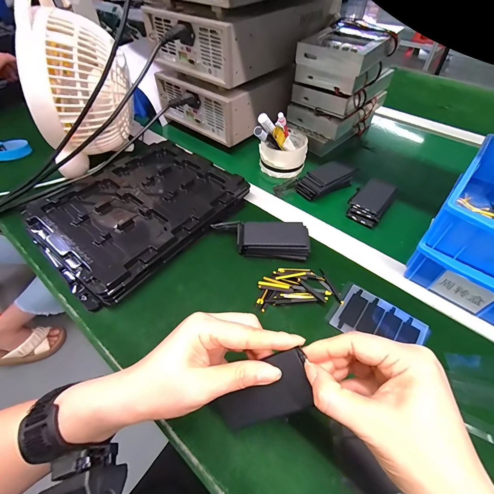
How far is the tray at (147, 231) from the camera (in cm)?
43.3
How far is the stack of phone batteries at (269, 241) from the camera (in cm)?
39.5
